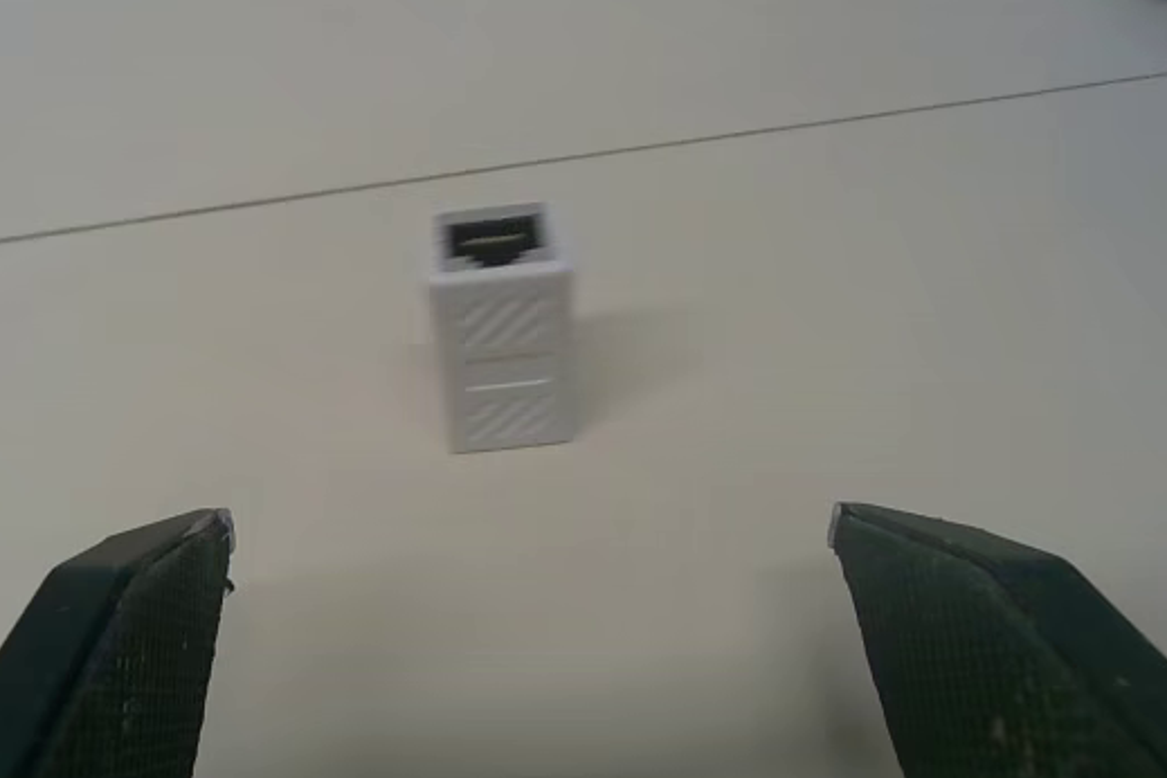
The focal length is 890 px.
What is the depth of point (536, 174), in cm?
19.1
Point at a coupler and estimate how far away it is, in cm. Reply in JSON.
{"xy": [504, 331], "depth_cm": 12.6}
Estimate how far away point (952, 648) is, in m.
0.077
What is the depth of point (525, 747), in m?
0.104
